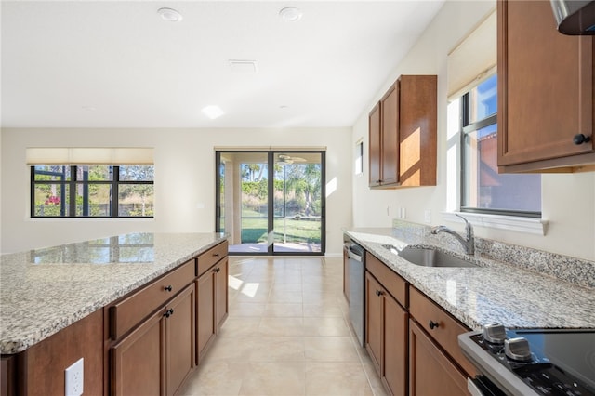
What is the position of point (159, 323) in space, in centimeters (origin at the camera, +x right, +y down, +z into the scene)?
(-69, 63, 138)

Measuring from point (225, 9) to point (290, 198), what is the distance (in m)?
4.07

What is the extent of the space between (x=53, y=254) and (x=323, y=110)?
414 centimetres

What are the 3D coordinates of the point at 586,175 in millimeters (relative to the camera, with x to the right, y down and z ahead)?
(1162, -92, 1112)

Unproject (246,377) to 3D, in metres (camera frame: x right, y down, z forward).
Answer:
(-0.36, 1.28, 1.97)

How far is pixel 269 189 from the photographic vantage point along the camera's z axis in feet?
19.5

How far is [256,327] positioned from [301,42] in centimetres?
281

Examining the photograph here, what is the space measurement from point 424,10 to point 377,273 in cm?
213

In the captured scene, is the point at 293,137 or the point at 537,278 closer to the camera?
the point at 537,278

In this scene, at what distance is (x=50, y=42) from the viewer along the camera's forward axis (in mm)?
2697

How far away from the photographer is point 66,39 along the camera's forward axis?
2.65 m

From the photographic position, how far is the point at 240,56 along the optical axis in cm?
294

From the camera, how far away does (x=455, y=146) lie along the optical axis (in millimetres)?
2162

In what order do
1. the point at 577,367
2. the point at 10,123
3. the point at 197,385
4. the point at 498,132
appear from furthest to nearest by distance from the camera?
the point at 10,123
the point at 197,385
the point at 498,132
the point at 577,367

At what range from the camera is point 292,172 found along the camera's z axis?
5.98 m

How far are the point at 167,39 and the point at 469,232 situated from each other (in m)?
3.03

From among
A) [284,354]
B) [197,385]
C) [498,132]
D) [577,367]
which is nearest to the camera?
[577,367]

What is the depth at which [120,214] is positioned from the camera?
236 inches

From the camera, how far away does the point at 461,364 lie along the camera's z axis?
0.90m

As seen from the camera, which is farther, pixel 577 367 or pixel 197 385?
pixel 197 385

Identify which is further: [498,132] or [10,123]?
[10,123]

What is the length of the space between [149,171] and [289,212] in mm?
3165

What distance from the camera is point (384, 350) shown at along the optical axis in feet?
5.57
